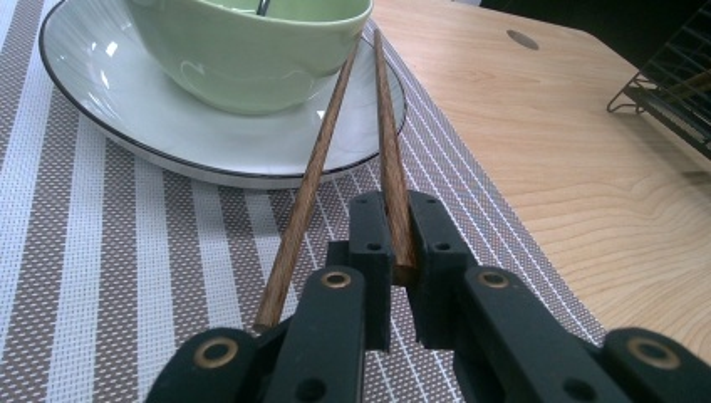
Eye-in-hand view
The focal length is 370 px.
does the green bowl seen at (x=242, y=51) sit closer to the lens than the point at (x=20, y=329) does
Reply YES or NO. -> NO.
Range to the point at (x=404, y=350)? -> About 15.0 centimeters.
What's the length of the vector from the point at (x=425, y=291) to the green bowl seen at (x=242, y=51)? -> About 12.1 centimeters.
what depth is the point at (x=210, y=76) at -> About 16.1 centimeters.
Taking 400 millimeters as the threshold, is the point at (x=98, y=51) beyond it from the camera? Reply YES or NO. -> NO.
